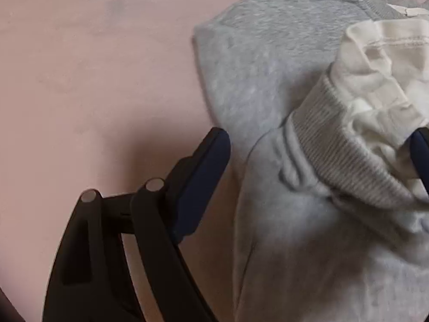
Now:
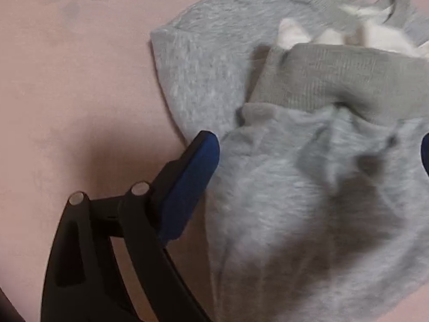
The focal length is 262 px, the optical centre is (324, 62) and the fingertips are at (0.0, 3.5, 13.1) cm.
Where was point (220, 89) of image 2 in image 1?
[261, 85]
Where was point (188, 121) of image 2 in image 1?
[227, 115]
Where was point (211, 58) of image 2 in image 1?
[253, 54]
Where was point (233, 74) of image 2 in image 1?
[275, 71]
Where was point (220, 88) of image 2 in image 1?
[260, 84]
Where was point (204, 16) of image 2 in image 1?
[249, 13]
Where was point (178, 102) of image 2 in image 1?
[217, 96]
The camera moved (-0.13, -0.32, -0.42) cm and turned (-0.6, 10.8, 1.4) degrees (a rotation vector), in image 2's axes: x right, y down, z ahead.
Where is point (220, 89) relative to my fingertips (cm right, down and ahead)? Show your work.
In image 1: (261, 85)
Lens distortion: too large to triangulate
Depth by eye ≈ 16.0 cm
Right of the camera ≈ -6.7 cm
Down from the camera ≈ 1.7 cm
Offset = (right, down, depth) - fingertips = (-6.7, 1.7, 16.0) - (0.0, 3.5, 13.1) = (-6.7, -1.8, 2.9) cm
Between the fingers? no
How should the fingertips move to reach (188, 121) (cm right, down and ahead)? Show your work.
In image 1: (227, 115)
Lens distortion: too large to triangulate
Depth by eye ≈ 13.8 cm
Right of the camera ≈ -8.1 cm
Down from the camera ≈ 3.5 cm
Offset = (right, down, depth) - fingertips = (-8.1, 3.5, 13.8) - (0.0, 3.5, 13.1) = (-8.1, 0.0, 0.7) cm
Between the fingers? no
